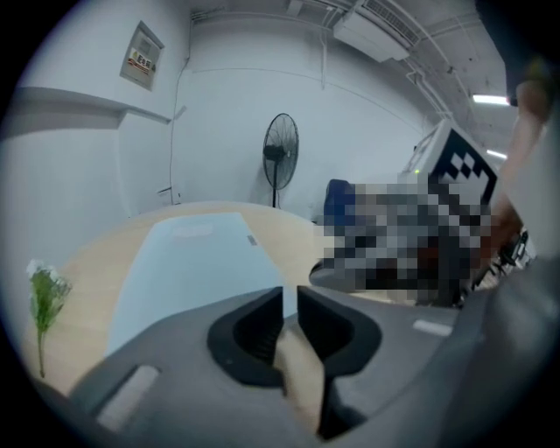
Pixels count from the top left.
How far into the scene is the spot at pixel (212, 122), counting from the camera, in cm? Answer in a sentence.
Along the camera's viewing axis, the spot at pixel (212, 122) is 115.3 centimetres out.
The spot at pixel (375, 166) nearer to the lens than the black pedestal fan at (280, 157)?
No
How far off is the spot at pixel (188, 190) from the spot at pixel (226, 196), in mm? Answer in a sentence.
The segment joining the spot at pixel (226, 196) and the spot at pixel (188, 190) has a length of 487 millimetres.
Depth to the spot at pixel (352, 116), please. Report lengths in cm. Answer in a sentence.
Seen from the camera, the spot at pixel (352, 116) lies at a depth of 140.9 centimetres.
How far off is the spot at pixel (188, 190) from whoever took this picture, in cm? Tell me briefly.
The spot at pixel (188, 190) sits 140.4 centimetres from the camera.
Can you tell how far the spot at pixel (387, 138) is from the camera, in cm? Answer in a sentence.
The distance from the camera to the spot at pixel (387, 138) is 163.3 centimetres.
